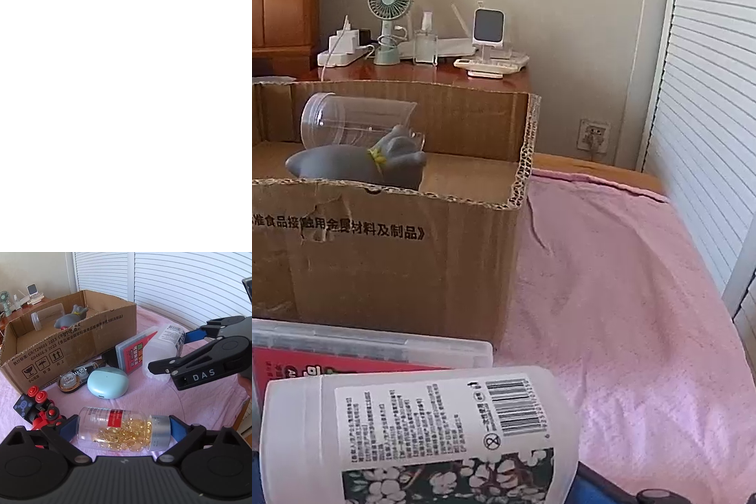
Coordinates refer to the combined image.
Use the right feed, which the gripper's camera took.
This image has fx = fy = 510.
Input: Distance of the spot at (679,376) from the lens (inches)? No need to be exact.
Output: 9 inches
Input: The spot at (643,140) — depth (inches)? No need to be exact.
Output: 53 inches
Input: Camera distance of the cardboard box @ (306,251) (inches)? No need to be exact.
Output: 8 inches
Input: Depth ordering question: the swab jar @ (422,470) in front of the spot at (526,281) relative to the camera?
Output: yes
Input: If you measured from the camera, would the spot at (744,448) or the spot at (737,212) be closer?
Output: the spot at (744,448)
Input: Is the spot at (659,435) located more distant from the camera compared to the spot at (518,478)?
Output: yes
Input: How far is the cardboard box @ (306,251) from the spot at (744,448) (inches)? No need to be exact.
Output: 8 inches
